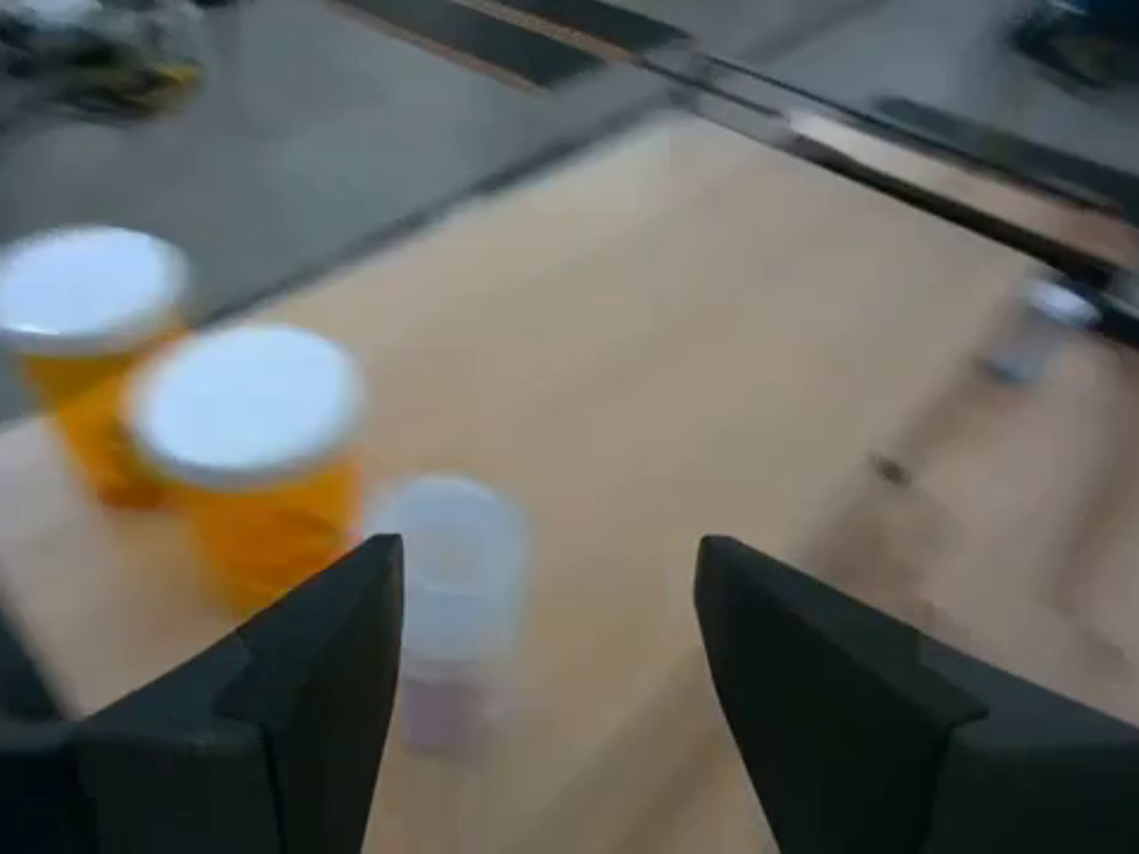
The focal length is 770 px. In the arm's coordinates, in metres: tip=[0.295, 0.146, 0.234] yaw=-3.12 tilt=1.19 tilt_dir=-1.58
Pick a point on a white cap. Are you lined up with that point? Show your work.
White cap: at (74, 292)
Going straight down, the gripper lands at: (497, 811)
Gap right in the picture ≈ -0.105 m
Gap up in the picture ≈ 0.085 m
Picture right, in the arm's axes = (cos(yaw), sin(yaw)) = (cos(-3.12), sin(-3.12)) = (-1.000, -0.022)
Picture up, in the arm's axes = (-sin(yaw), cos(yaw)) = (0.022, -1.000)
Move = gap right · picture right + gap up · picture up = -0.105 · (-1.000, -0.022) + 0.085 · (0.022, -1.000) = (0.107, -0.083) m
New position = tip + move = (0.295, 0.146) + (0.107, -0.083) = (0.402, 0.063) m
Distance to move = √(0.107² + (-0.083)²) = 0.135 m
Lined up (within 0.02 m)? 0.135 ≥ 0.02, so no
